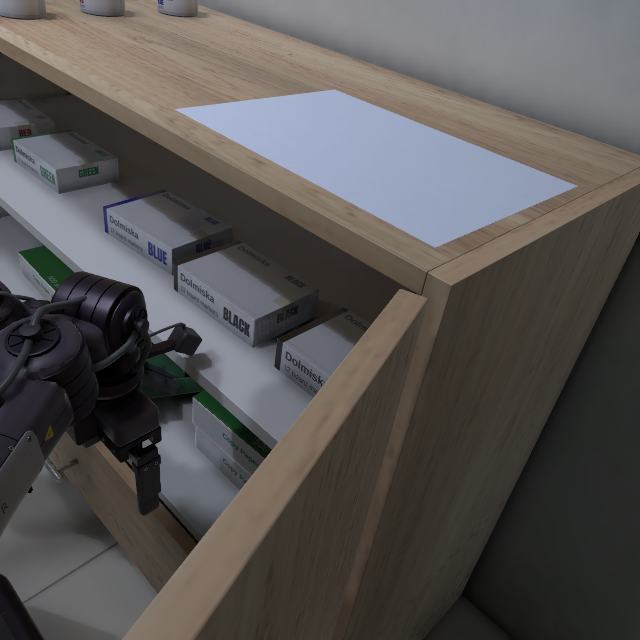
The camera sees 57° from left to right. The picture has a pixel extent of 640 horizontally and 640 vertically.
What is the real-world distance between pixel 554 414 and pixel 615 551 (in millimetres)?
205

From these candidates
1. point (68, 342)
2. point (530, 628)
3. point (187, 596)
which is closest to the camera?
point (187, 596)

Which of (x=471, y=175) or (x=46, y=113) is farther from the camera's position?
(x=46, y=113)

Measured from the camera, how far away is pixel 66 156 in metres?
0.939

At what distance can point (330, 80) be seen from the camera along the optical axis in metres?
0.698

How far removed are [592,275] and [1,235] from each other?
46.76 inches

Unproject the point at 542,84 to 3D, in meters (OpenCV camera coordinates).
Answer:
(0.248, -0.263, 0.658)

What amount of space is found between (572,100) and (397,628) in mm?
671

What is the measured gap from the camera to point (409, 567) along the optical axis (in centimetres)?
63.2

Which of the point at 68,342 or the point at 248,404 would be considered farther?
the point at 248,404

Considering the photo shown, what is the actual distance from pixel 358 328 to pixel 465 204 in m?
0.247

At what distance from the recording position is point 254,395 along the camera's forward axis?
0.608 meters

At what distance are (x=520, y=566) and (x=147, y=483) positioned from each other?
638mm

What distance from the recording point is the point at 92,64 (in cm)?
62.1

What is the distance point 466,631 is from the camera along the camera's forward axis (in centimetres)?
100.1

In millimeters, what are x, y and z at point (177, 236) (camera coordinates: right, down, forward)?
(-187, -110, 776)

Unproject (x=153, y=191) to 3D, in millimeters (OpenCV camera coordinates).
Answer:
(-273, -211, 969)

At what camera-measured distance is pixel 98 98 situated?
1.820ft

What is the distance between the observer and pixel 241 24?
0.913m

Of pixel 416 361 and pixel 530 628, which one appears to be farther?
pixel 530 628

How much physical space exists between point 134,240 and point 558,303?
0.544 meters

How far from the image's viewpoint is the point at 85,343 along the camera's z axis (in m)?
0.469

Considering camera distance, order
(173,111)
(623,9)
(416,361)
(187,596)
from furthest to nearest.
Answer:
(623,9) → (173,111) → (416,361) → (187,596)
